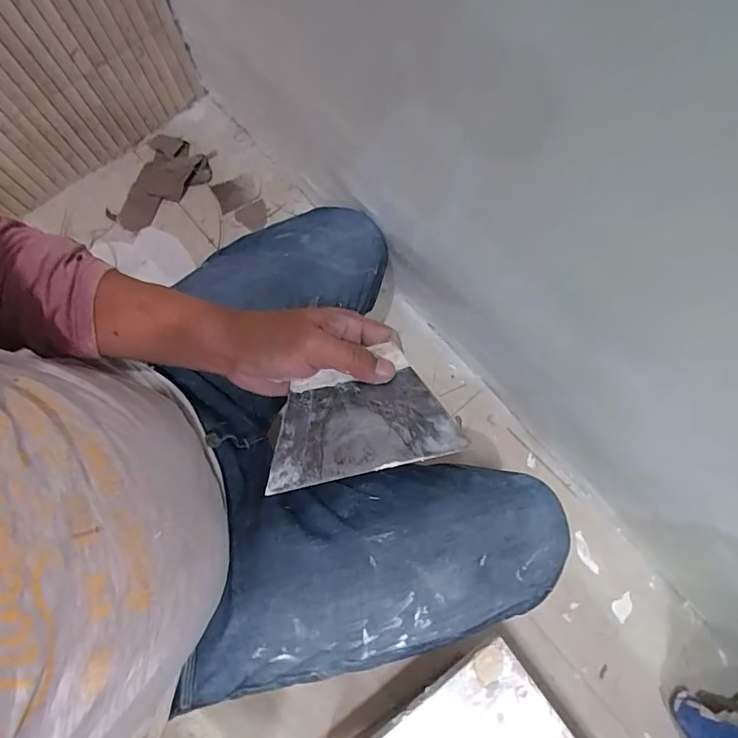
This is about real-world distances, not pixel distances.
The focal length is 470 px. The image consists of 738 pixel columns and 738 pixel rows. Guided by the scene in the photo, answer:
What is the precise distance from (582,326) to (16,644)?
539 mm

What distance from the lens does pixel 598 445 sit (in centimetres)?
63.5

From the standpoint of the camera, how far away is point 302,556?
0.42 metres

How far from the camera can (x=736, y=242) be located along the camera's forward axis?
1.496 ft

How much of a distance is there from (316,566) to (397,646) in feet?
0.35

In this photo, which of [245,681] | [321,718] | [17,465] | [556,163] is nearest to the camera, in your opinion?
[17,465]

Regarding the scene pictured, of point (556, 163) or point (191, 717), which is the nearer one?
point (556, 163)

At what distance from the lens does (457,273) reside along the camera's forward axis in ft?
1.92

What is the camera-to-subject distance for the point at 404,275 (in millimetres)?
749

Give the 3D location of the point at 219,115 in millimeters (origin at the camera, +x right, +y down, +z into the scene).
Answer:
(-309, -522, 963)

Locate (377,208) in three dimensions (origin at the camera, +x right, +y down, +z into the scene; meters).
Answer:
(0.012, -0.220, 0.642)

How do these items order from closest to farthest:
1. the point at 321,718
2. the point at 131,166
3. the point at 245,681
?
the point at 245,681 → the point at 321,718 → the point at 131,166

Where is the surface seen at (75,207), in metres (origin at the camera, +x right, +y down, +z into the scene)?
(-0.552, -0.305, 0.880)

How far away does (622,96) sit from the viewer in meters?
0.33

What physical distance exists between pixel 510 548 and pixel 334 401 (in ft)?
0.81

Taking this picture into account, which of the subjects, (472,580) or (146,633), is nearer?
(146,633)

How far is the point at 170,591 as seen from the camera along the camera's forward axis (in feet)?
0.99

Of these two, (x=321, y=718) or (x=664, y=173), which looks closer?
(x=664, y=173)

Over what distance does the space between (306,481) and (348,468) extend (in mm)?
29

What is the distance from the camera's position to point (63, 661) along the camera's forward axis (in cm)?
24.9

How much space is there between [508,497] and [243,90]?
79.0cm

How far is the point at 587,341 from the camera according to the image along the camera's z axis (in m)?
0.53

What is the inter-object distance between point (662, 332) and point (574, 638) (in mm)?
478
